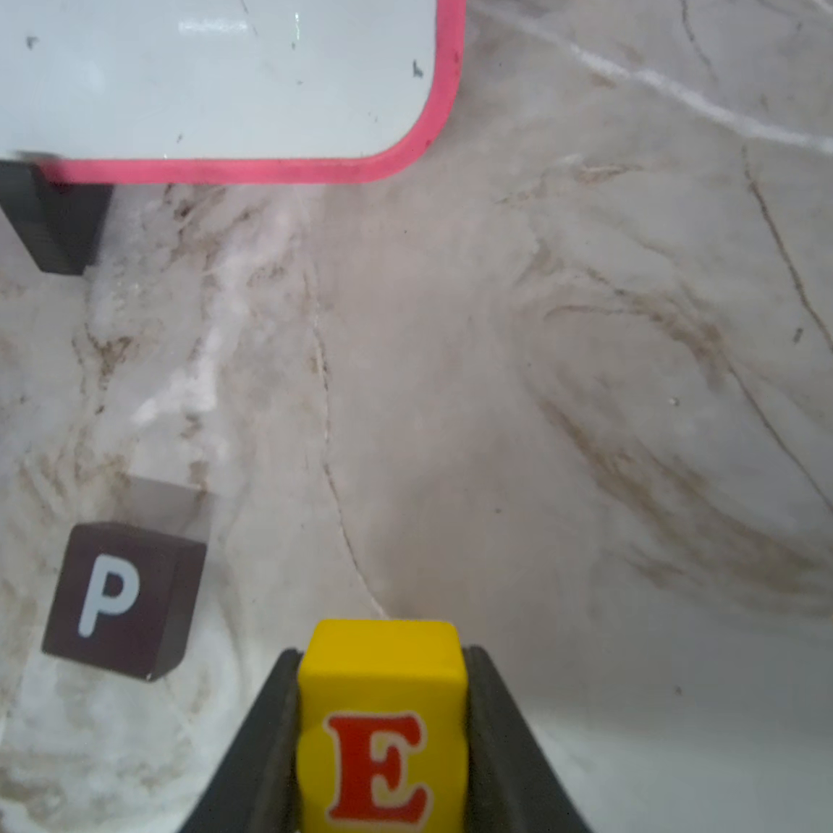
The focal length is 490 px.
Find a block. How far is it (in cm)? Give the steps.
Pixel: (130, 570)
Endpoints: (58, 583), (192, 615)
Span in the image = sqrt((192 - 58)**2 + (615 - 583)**2) = 138 px
Actual span ~ 3.3 cm
Distance from the camera = focal length * actual span / span in the image = 490 * 3.3 / 138 = 11.7 cm
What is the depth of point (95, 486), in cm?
13.9
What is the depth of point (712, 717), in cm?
11.3
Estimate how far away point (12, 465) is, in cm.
14.3
